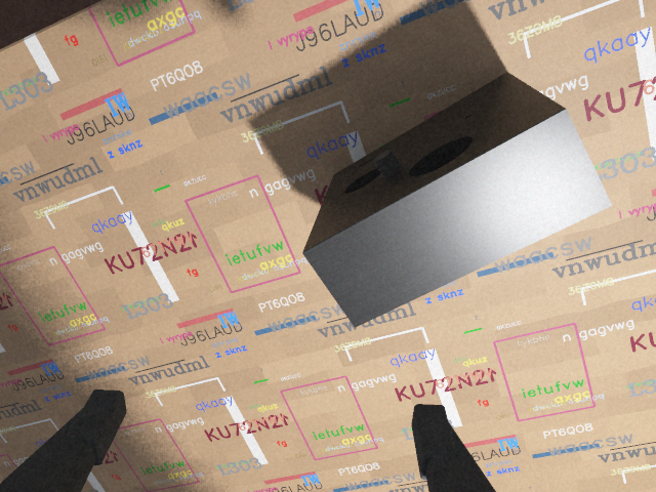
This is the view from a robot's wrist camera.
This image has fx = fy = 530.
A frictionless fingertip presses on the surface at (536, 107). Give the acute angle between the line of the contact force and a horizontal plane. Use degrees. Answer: Approx. 0 deg
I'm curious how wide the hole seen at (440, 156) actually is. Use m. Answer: Approx. 0.038 m
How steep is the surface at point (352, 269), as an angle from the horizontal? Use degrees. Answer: Approx. 0 deg
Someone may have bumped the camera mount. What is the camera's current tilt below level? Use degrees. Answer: Approx. 65 deg
